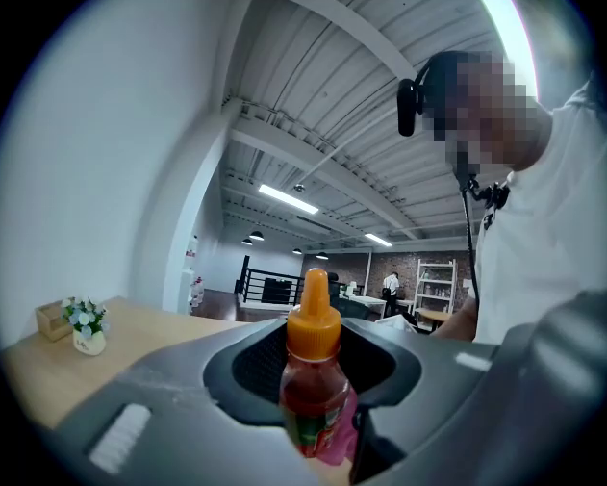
**From this vantage point, how far off is the spot at pixel (239, 178), in feet?**
approximately 10.4 ft

**Figure out whether the spot at pixel (280, 184) or the spot at pixel (244, 222) is nearer the camera.**
the spot at pixel (280, 184)

**From where this photo was taken, how far away is the spot at pixel (236, 209), in feet?**
approximately 14.5 ft

**The spot at pixel (408, 279) is it farther from camera than the spot at pixel (340, 121)?**
yes

**Tell me how far into the scene the spot at pixel (417, 148) sits, measured from the camera. Use feet.**
approximately 4.7 ft

